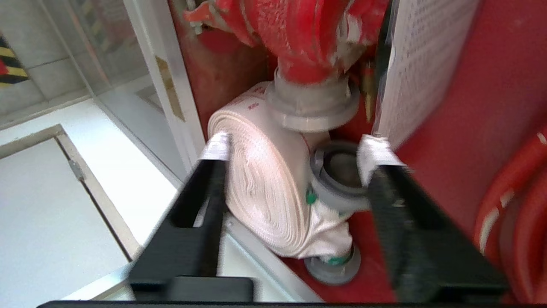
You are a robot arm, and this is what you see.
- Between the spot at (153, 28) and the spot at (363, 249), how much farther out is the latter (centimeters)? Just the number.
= 21.5
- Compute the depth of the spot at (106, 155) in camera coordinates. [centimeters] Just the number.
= 84.1
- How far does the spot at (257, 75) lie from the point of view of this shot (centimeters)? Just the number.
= 44.6
